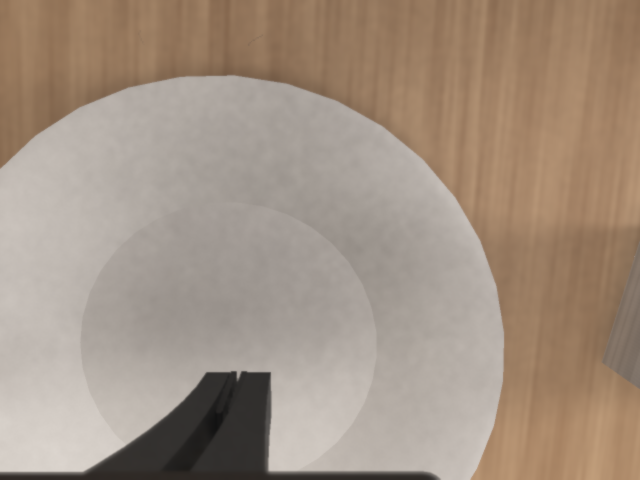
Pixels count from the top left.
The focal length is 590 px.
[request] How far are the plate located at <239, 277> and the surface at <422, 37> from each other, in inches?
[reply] roughly 4.1 inches
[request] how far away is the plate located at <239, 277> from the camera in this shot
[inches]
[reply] It's roughly 8.1 inches from the lens.
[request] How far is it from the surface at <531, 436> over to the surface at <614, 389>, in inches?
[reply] Looks like 1.4 inches.
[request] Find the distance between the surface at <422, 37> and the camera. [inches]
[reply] Around 7.8 inches.
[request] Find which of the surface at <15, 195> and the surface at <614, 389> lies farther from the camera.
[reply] The surface at <614, 389> is the farther one.
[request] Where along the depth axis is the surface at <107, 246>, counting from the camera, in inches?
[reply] Maybe 7.9 inches.
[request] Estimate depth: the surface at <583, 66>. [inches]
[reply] The depth is 7.9 inches.
